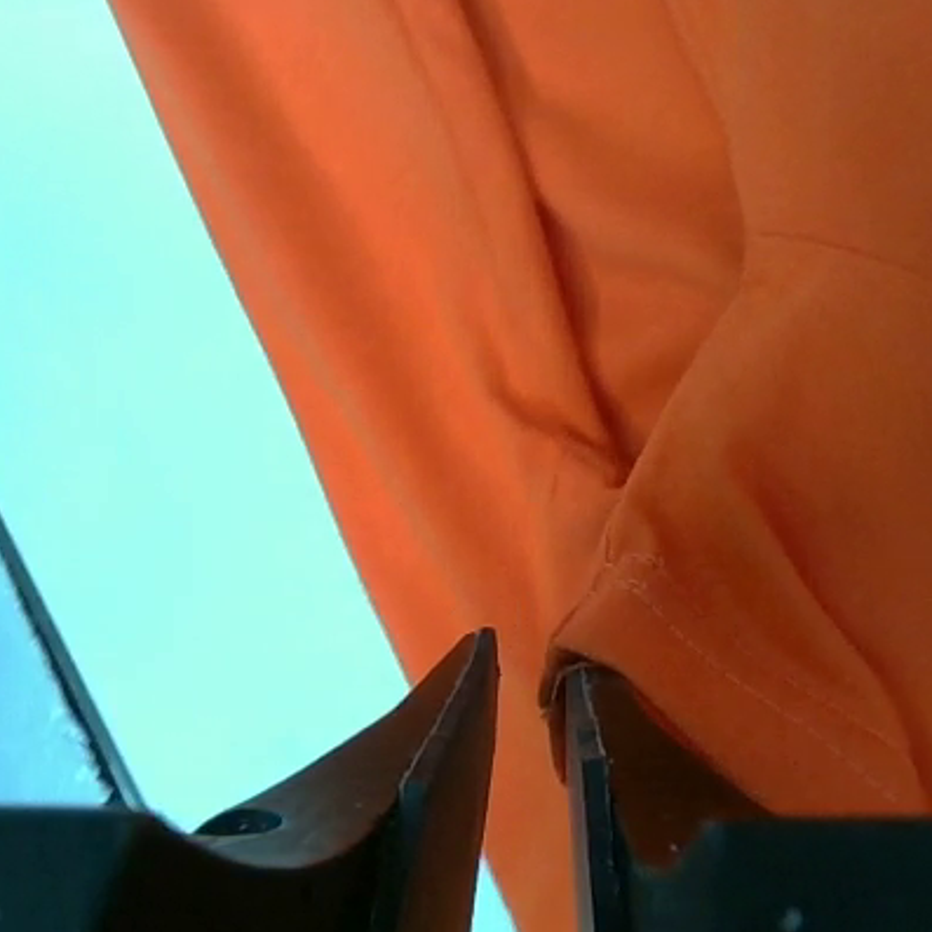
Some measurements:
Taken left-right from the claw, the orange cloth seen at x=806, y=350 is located 0.042 m right.
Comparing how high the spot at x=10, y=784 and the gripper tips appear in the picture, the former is lower.
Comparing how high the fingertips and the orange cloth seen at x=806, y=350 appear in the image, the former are lower.
